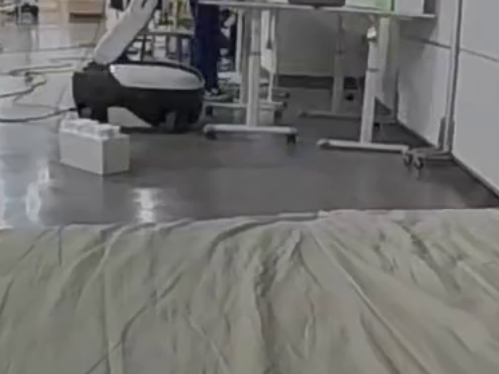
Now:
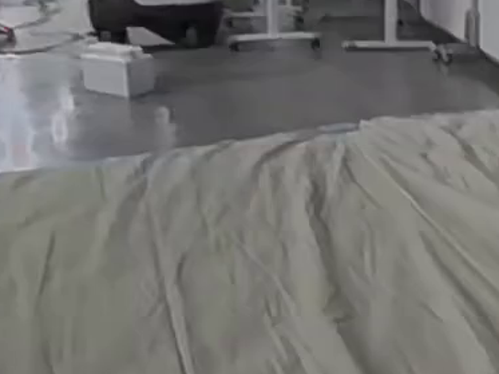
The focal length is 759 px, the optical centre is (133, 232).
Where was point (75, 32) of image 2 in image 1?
[57, 107]
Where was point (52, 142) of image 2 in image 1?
[24, 211]
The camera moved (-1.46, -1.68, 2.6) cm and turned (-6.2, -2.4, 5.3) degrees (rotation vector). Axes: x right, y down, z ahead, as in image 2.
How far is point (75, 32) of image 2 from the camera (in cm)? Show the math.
Same point in image 1: (57, 107)
Lens distortion: small
With the camera's turn undone = (57, 107) rotated by (6.2, 2.4, -5.3) degrees = (72, 28)
Parallax in y = 28 - 32 = -4 px, too small to triangulate
Depth by eye ≈ 472.0 cm
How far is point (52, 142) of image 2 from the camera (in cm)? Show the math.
Same point in image 1: (24, 211)
Lens distortion: small
With the camera's turn undone = (24, 211) rotated by (6.2, 2.4, -5.3) degrees = (50, 137)
Parallax in y = 137 - 142 = -5 px, too small to triangulate
Depth by eye ≈ 275.0 cm
